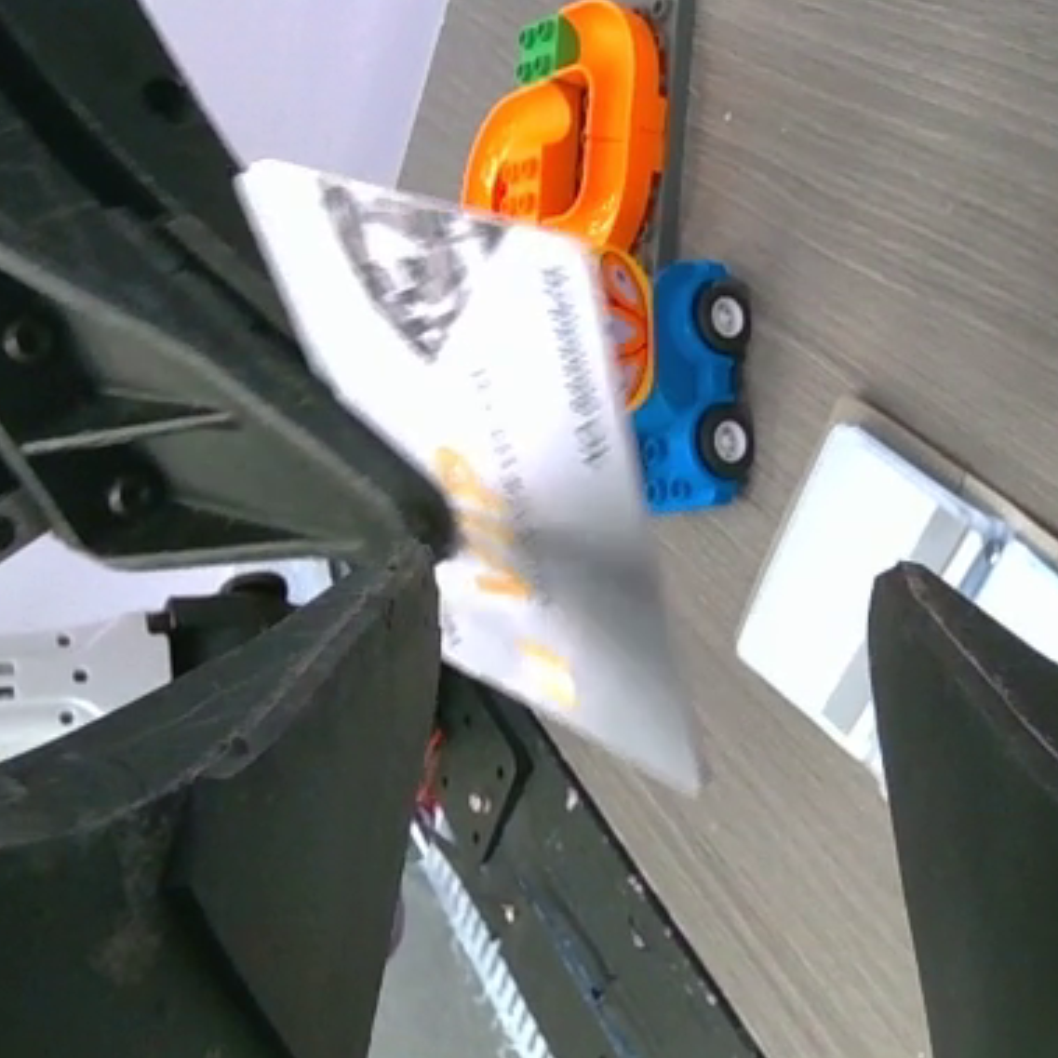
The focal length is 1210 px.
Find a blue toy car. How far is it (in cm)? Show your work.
Position in the image: (690, 420)
Endpoints: (688, 260), (694, 509)
Size in the image = √((694 - 688)² + (509 - 260)²) = 249 px
Real size ≈ 9.4 cm
Distance = focal length × real size / size in the image = 1210 × 9.4 / 249 = 45.7 cm
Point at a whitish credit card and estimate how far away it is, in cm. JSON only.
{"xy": [445, 300], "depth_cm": 13.3}
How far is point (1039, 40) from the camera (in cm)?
37.3
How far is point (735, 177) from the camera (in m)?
0.485
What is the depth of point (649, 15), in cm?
53.0
